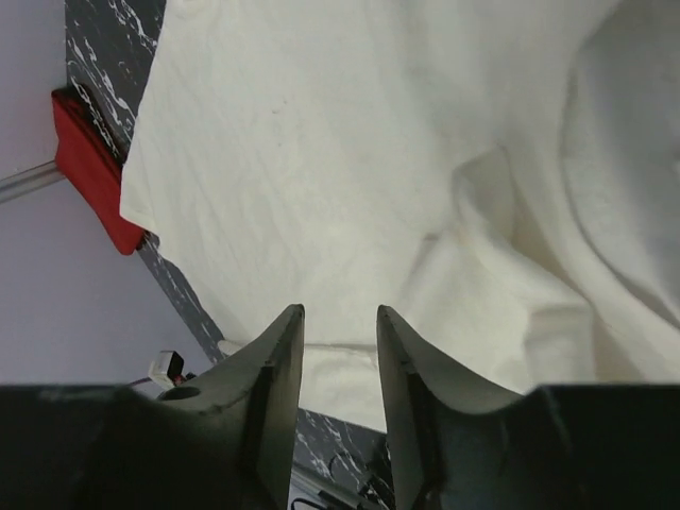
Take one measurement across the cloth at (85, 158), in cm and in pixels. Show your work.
Physical size ≈ 23.8 cm
Edges: (53, 105), (137, 244)
Size in pixels = √((137 - 53)² + (244 - 105)²) = 162 px
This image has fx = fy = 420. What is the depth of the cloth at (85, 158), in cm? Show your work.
Depth = focal length · physical size / size in pixels = 420 · 23.8 / 162 = 61.7 cm
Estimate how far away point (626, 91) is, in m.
0.135
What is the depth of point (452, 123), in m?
0.187
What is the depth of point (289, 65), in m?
0.239
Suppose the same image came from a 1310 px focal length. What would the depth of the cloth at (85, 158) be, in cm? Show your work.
Depth = focal length · physical size / size in pixels = 1310 · 23.8 / 162 = 192.5 cm
